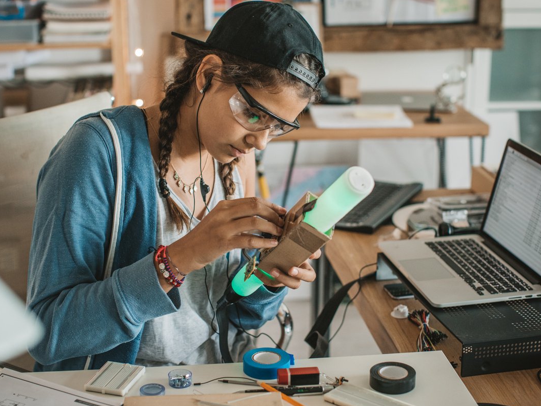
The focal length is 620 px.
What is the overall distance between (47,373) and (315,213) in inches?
19.5

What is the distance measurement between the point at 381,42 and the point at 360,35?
0.38 feet

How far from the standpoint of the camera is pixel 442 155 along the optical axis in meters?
2.94

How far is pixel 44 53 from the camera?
3.00 meters

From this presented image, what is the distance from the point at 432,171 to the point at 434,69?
0.55 metres

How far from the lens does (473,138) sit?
3.41 metres

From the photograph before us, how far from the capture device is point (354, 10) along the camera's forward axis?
3197 mm

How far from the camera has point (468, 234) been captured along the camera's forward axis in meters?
1.53

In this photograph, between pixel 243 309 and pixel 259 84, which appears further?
pixel 243 309

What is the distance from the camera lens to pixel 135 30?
3.13m

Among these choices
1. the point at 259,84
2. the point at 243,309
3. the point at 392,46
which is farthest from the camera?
the point at 392,46

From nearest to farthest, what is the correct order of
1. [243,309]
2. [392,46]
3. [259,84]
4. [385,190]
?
1. [259,84]
2. [243,309]
3. [385,190]
4. [392,46]

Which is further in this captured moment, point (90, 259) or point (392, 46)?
point (392, 46)

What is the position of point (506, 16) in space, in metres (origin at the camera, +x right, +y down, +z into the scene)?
(1.30, -1.03, 3.41)

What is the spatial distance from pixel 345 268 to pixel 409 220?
28 centimetres

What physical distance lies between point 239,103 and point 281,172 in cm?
231

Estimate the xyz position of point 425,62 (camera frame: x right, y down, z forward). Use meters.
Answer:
(0.84, -0.76, 3.35)

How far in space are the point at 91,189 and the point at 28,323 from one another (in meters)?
0.64

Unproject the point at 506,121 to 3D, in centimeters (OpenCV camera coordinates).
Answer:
(133, -46, 349)

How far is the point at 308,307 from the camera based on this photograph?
292 centimetres

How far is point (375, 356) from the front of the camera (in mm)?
1028

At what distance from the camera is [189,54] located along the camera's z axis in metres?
1.22

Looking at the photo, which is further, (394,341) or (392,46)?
(392,46)
